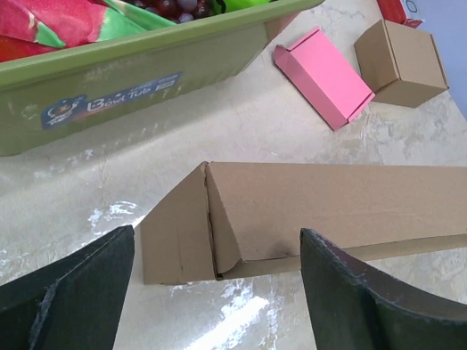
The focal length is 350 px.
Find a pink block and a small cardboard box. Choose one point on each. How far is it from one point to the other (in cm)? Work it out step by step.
Pink block: pixel (323, 77), depth ≈ 46.7 cm
Small cardboard box: pixel (401, 61), depth ≈ 49.2 cm
Offset across the image ≈ 12.1 cm
Depth offset = 49.2 - 46.7 = 2.5 cm
Distance = sqrt(offset across the image^2 + depth offset^2) = sqrt(12.1^2 + 2.5^2) = 12.4 cm
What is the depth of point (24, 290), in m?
0.080
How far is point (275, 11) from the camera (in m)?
0.262
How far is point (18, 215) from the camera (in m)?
0.295
